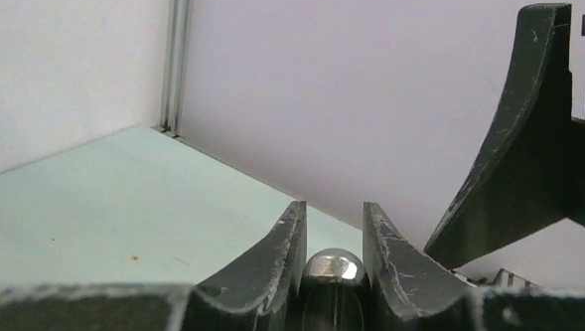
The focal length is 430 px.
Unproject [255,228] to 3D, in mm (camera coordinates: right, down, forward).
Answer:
(-56, 99, 692)

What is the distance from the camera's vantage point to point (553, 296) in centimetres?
3.2

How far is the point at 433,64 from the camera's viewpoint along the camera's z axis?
657 millimetres

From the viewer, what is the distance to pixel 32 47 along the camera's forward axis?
64.9 centimetres

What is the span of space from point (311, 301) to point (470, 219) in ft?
0.308

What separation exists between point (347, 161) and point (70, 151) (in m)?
0.476

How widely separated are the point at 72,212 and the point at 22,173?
0.404 feet

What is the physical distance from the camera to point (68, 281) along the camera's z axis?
538mm

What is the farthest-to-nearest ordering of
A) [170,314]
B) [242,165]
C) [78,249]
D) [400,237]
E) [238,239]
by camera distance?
[242,165]
[238,239]
[78,249]
[400,237]
[170,314]

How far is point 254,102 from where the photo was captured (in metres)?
0.848

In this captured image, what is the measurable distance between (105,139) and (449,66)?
24.42 inches

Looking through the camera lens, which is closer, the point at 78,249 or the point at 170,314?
the point at 170,314

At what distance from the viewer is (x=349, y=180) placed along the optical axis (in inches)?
31.66

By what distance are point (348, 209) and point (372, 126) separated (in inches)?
6.99

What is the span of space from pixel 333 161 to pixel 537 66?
64.7 centimetres

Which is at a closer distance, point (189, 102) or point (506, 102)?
point (506, 102)

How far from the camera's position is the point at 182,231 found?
65.3cm

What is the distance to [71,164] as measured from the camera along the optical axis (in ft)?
2.424

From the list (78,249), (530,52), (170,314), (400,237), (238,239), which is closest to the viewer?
(170,314)

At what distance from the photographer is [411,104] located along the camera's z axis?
69.7cm

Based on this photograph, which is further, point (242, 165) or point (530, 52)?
point (242, 165)

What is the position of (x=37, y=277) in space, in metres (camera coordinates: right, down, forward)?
(-0.296, 0.131, 0.538)

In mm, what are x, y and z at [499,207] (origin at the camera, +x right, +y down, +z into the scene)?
(88, 18, 172)
